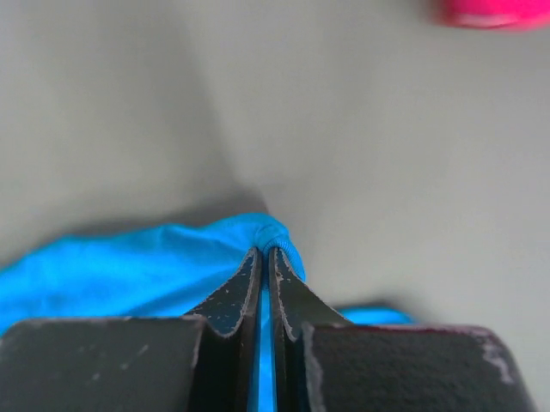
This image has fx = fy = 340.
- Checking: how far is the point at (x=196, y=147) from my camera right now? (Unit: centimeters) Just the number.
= 15.7
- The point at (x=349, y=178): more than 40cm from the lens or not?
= nope
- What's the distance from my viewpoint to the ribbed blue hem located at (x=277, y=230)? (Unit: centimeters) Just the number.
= 16.4
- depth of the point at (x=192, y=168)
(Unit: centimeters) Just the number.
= 16.0
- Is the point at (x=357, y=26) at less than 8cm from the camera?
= nope
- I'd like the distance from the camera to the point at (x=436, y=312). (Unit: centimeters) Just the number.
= 19.4
